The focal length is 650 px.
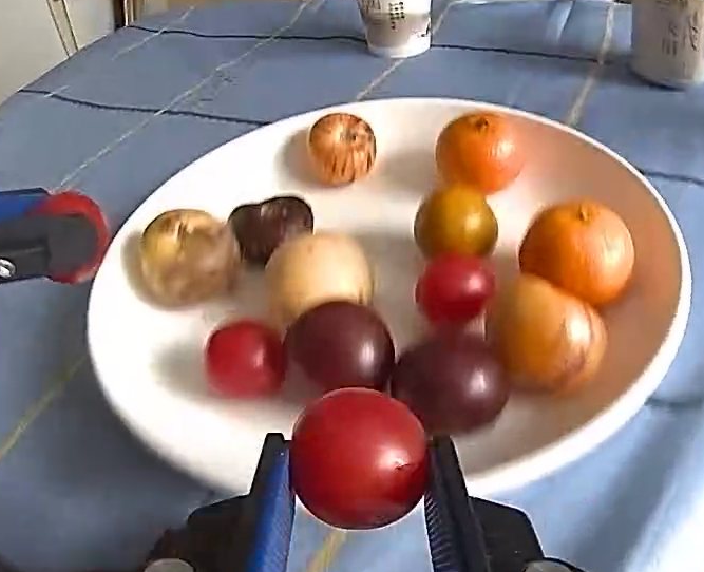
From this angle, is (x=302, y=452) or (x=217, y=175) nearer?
(x=302, y=452)

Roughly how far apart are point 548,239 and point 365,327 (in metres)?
0.082

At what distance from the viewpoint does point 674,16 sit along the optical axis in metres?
0.384

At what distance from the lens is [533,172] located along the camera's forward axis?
0.327 meters

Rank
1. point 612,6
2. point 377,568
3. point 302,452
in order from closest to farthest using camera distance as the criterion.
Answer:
point 302,452 < point 377,568 < point 612,6

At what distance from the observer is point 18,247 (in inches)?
6.68

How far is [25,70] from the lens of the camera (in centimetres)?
139.0

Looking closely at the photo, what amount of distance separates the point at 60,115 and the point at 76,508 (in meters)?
0.412

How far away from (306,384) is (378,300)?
58 millimetres

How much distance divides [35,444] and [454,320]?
0.189 meters

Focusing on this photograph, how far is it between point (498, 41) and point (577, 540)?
435mm

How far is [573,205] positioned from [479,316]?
59 mm

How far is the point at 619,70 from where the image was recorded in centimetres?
45.3

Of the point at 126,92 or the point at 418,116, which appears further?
the point at 126,92

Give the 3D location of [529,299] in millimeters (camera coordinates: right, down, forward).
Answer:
(60, 4, 215)

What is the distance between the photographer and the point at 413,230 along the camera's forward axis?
1.052 feet

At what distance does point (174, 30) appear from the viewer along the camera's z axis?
667mm

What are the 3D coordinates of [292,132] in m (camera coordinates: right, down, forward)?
(-0.034, -0.087, 0.364)

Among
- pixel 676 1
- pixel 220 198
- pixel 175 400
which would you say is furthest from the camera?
pixel 676 1

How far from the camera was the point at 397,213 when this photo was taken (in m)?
0.332

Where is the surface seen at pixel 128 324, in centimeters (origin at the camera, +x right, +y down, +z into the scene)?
(-9.7, 1.7, 27.0)

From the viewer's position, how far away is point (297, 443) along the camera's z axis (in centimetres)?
11.7

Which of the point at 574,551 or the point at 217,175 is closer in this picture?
the point at 574,551
